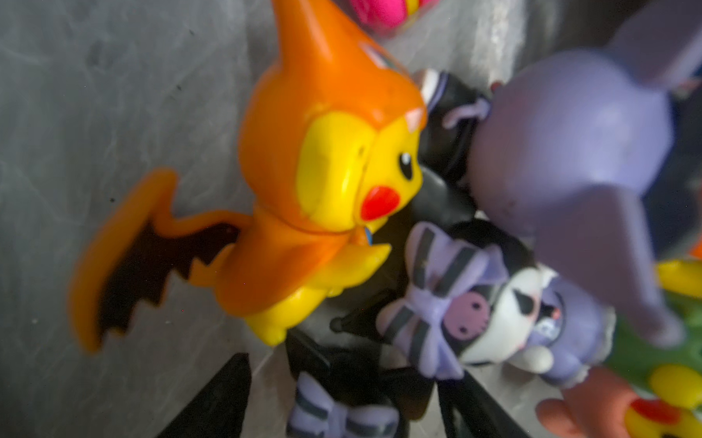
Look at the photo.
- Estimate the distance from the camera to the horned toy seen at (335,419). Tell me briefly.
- Somewhere near 7.4 centimeters.
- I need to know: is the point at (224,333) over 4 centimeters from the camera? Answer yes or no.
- Yes
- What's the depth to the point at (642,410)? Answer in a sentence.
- The depth is 6.9 centimeters.
